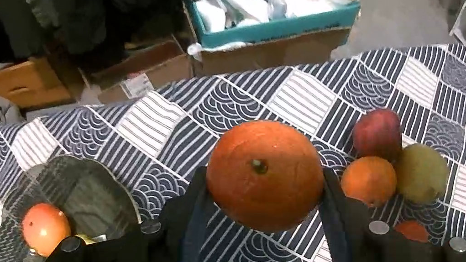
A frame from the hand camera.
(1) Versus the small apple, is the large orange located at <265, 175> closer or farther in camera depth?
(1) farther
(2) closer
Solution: 2
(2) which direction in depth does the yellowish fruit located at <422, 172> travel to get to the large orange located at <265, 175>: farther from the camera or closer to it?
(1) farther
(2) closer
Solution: 2
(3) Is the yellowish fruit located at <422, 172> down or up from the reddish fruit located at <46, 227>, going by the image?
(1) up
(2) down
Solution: 1
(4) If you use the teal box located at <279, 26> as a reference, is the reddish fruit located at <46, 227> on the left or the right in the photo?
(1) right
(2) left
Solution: 2
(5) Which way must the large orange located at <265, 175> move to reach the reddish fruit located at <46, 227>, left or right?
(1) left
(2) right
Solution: 1
